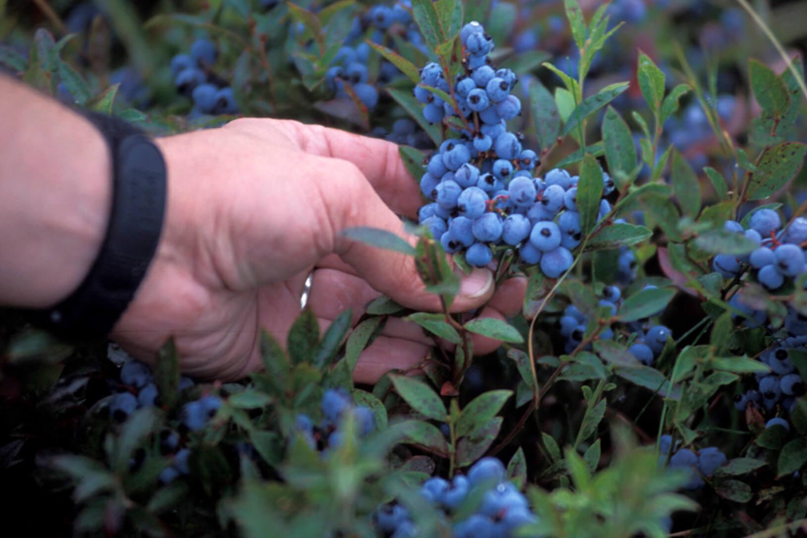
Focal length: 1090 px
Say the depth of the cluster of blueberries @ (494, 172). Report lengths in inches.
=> Looks like 13.4 in.
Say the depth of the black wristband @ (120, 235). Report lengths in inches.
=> Looks like 12.5 in.
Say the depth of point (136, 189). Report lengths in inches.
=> Looks like 12.5 in.
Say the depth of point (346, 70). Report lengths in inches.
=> Looks like 16.6 in.
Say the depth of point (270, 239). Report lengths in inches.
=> Looks like 12.9 in.
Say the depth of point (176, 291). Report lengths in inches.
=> Looks like 13.1 in.
